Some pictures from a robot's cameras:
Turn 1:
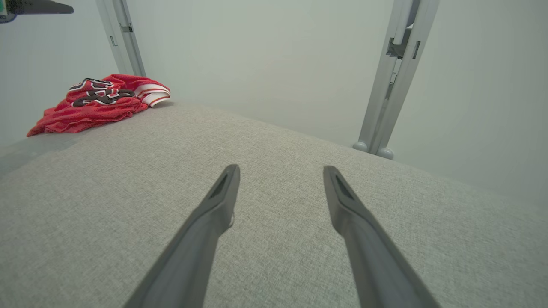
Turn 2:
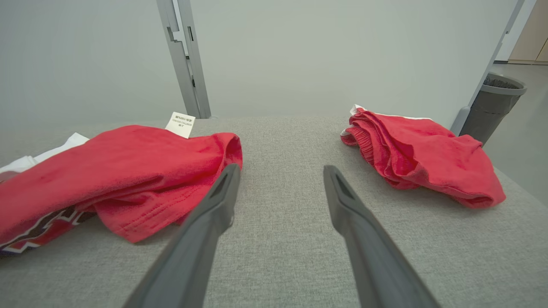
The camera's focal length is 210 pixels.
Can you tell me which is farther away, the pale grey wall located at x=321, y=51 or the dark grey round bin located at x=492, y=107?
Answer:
the dark grey round bin
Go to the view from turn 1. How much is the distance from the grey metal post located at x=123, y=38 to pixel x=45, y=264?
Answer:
They're about 38.7 in apart.
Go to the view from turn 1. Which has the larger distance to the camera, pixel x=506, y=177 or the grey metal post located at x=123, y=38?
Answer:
It's the grey metal post located at x=123, y=38.
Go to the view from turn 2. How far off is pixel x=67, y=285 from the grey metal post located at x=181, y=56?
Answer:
~23.3 in
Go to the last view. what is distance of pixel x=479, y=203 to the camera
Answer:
It's about 7.8 in away.
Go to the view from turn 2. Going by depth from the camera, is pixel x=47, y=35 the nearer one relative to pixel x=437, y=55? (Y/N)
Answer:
Y.
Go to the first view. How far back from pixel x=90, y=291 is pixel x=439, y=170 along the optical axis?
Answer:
About 14.9 in further away.
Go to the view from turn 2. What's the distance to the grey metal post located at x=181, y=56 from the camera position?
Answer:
Roughly 23.4 in.
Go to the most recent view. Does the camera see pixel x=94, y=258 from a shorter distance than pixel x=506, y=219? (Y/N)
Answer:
Y.
